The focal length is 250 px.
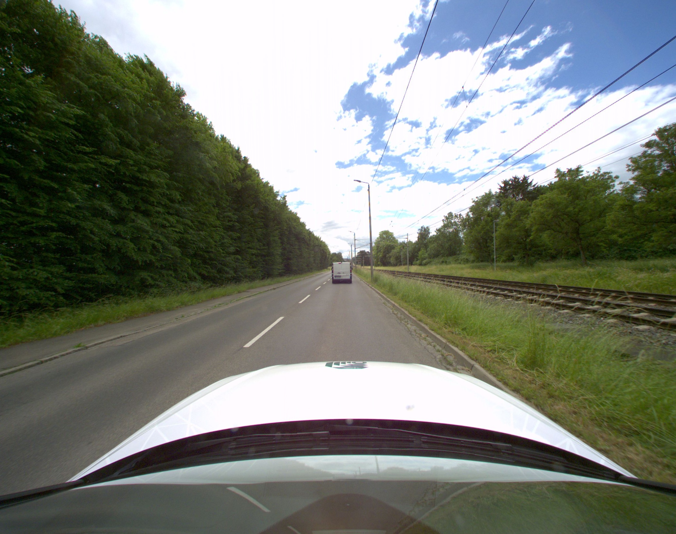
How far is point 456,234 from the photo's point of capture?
68593 mm

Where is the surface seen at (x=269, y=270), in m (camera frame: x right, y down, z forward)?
(-8.94, 0.64, 31.03)

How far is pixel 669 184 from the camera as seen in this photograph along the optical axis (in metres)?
16.2

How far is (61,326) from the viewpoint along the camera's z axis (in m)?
6.62

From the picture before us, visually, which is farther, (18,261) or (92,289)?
(92,289)

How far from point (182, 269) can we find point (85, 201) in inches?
252

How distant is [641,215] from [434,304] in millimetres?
21368

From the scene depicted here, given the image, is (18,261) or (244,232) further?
(244,232)

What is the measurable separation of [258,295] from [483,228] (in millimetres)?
34472

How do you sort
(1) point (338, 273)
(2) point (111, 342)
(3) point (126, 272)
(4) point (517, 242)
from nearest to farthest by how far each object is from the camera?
1. (2) point (111, 342)
2. (3) point (126, 272)
3. (1) point (338, 273)
4. (4) point (517, 242)

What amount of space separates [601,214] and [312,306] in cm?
2881

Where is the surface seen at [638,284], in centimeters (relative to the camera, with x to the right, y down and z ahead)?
(1532, 95, 1308)

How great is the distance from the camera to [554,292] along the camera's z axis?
11.2 meters

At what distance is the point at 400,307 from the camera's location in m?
8.65

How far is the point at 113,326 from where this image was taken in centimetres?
752

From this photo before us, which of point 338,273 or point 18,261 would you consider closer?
point 18,261

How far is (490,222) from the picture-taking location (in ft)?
123

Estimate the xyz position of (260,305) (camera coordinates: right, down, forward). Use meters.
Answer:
(-3.37, 1.61, 10.41)

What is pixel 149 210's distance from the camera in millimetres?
11970

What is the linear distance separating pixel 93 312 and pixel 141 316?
1.44 meters

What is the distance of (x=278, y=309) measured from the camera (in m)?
8.88

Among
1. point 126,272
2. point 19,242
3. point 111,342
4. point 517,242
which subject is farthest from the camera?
point 517,242

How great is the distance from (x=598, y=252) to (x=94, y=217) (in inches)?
2052
